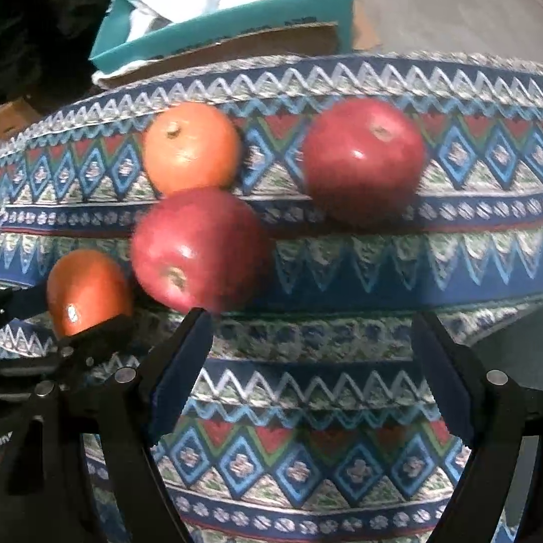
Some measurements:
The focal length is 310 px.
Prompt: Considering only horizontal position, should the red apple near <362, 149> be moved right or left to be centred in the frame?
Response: left

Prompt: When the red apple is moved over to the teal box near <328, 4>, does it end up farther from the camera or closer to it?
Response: farther

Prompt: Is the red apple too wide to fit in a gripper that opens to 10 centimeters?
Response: Nope

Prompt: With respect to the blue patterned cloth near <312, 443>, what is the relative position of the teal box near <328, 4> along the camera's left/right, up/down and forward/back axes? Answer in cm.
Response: right by 2.0 / up by 39.8 / forward by 13.6

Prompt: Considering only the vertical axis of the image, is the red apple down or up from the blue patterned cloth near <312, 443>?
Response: up

